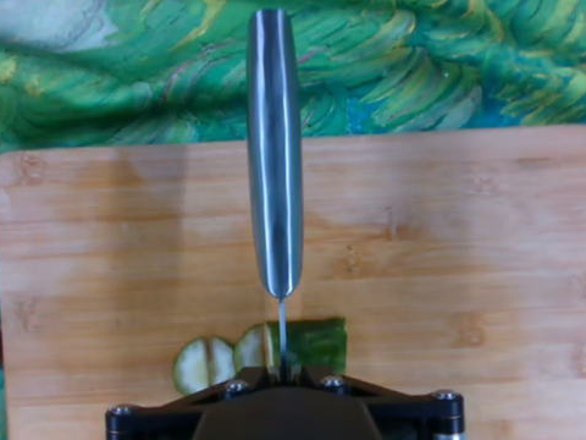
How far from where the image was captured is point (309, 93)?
0.310 metres

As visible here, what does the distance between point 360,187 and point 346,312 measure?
0.225ft

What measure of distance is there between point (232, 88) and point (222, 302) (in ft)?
0.380

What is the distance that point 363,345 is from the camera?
302 mm

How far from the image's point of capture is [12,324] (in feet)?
0.994

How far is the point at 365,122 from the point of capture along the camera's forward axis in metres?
0.316

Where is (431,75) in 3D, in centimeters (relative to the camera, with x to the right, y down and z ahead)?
(7.6, -8.0, 30.6)

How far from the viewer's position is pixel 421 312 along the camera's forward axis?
0.301 metres

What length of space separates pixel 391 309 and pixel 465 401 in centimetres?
6.4

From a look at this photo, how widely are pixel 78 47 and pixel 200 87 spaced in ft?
0.251

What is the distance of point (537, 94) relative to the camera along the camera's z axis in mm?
308

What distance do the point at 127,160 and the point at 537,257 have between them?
229 millimetres

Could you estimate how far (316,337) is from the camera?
11.52 inches

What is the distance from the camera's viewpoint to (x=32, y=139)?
0.312 m

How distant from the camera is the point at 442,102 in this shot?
313 millimetres

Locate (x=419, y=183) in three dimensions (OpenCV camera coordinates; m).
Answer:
(0.069, -0.020, 0.301)

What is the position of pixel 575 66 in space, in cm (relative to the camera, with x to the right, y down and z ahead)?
(15.4, -8.4, 30.5)

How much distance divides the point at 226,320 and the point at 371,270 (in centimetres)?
8.4
